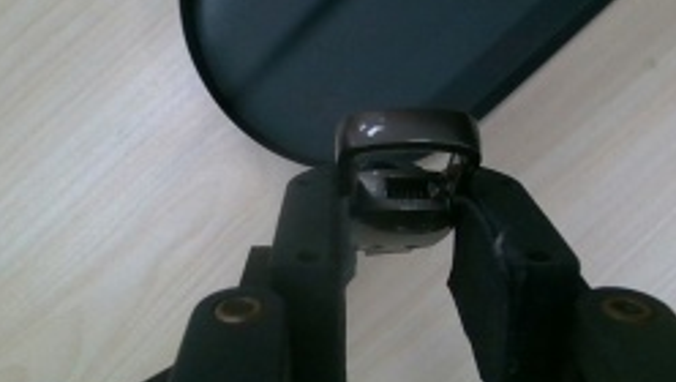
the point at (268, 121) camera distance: 29 cm
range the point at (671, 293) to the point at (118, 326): 28 cm
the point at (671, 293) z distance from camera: 30 cm
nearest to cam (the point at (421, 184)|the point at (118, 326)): the point at (421, 184)
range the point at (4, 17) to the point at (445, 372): 28 cm
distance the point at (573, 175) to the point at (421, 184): 21 cm
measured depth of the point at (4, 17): 28 cm
